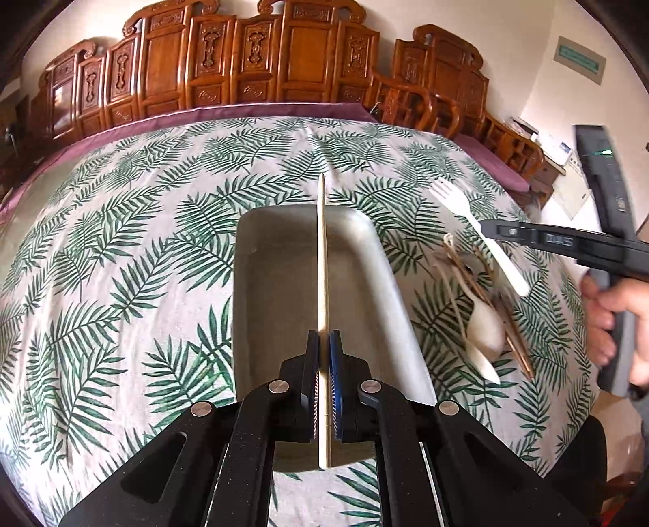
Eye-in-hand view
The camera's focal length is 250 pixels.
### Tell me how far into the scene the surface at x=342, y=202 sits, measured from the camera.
roughly 32.8 cm

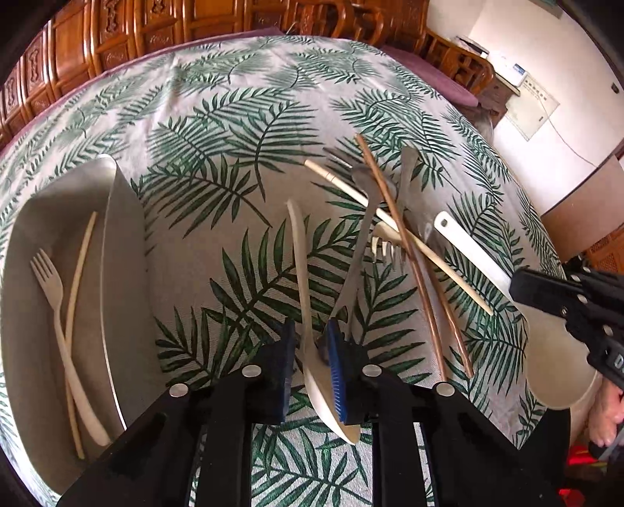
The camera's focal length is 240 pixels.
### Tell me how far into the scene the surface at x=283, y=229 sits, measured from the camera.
roughly 16.1 cm

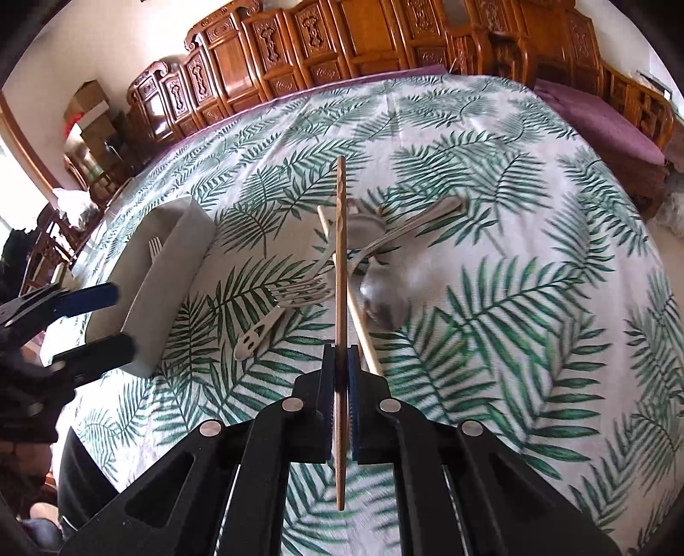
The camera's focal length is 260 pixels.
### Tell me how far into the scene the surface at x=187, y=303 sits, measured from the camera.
roughly 24.1 cm

